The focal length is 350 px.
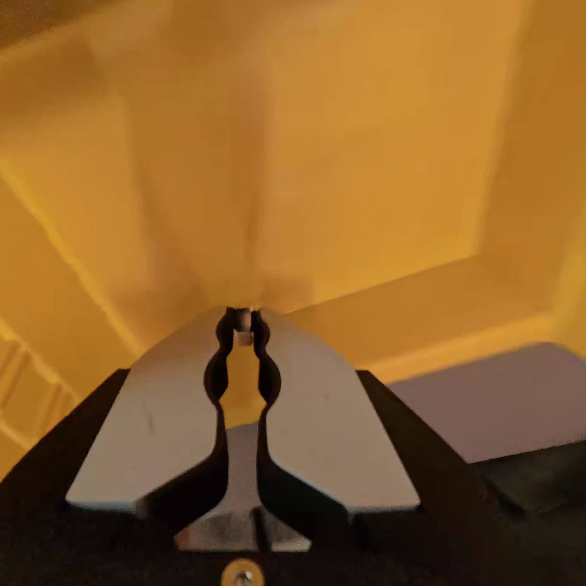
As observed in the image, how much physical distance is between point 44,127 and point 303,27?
3.55 inches

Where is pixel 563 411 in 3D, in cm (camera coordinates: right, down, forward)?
(22.3, 10.4, 31.9)

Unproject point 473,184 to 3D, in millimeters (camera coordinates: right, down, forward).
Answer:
(75, -44, 172)

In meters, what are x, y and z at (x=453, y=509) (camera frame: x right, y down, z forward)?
(0.028, 0.038, 0.061)

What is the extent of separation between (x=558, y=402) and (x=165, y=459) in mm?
346

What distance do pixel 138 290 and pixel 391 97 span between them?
0.417 ft

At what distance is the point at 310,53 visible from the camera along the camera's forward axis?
0.420 feet

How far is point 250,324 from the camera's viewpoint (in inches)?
5.02

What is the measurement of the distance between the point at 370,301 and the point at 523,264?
6.2cm

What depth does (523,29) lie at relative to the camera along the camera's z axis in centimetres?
14.0

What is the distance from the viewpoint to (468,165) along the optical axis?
0.166m

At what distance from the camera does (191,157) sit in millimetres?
135

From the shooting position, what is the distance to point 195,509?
0.063m

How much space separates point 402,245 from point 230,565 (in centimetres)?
16.0

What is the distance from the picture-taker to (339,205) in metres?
0.161

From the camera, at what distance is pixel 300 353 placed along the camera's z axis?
100mm

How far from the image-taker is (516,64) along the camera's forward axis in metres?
0.146
